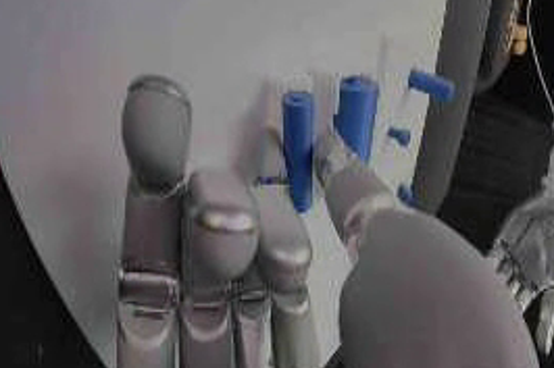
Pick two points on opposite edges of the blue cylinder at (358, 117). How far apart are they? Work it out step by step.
Physical span ≈ 2.2 cm
Edges: (337, 114), (374, 120)
Apparent span = sqrt((374 - 337)^2 + (120 - 114)^2) = 37 px
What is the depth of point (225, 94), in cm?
11.9
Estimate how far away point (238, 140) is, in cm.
13.4
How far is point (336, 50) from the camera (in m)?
0.165
